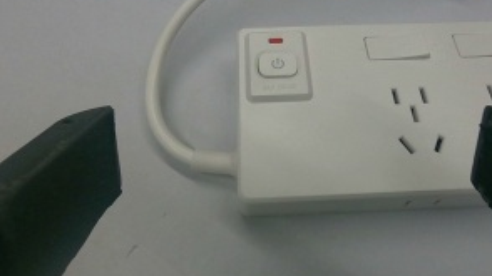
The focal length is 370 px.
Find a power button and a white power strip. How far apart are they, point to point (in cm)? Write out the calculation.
Power button: pixel (276, 62), depth ≈ 16.8 cm
White power strip: pixel (365, 97), depth ≈ 16.2 cm
Difference across the image ≈ 4.2 cm
Depth difference = 16.8 − 16.2 = 0.6 cm
Straight-line distance = √(difference across the image² + depth difference²) = √(4.2² + 0.6²) = 4.2 cm
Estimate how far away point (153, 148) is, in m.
0.18
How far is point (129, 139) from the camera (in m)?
0.18
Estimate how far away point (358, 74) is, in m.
0.17
